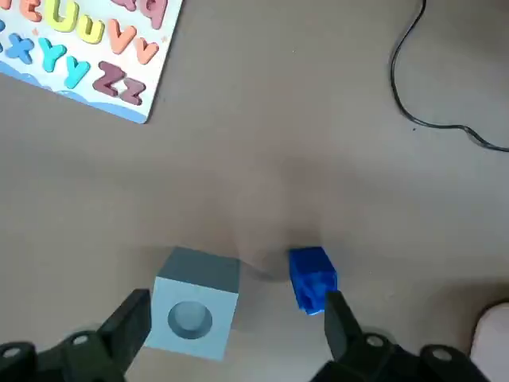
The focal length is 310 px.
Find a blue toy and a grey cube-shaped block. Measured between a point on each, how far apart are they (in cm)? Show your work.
Blue toy: at (313, 274), depth ≈ 34.5 cm
Grey cube-shaped block: at (195, 294), depth ≈ 33.0 cm
Offset in the image plane ≈ 13.1 cm
Depth offset = 34.5 - 33.0 = 1.5 cm
Straight-line distance = sqrt(offset in the image plane^2 + depth offset^2) = sqrt(13.1^2 + 1.5^2) = 13.2 cm
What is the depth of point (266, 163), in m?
0.375
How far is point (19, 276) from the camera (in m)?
0.403
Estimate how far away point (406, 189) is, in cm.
38.9
